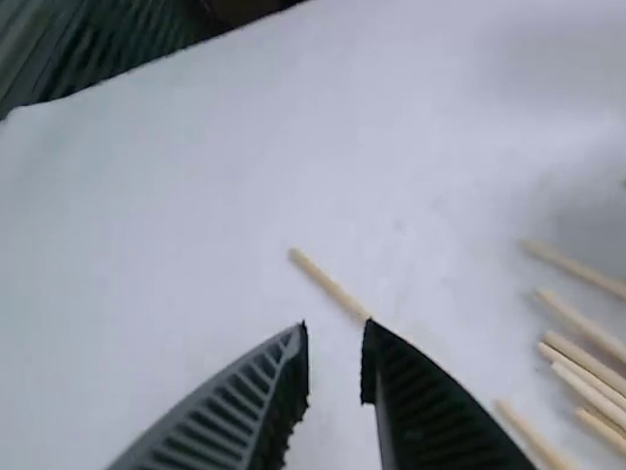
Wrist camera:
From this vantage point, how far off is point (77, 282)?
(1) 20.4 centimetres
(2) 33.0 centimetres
2
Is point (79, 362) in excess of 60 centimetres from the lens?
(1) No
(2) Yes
1
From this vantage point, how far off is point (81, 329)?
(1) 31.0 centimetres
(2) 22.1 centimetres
1
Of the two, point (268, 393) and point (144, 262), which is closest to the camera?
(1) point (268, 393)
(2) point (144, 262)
1
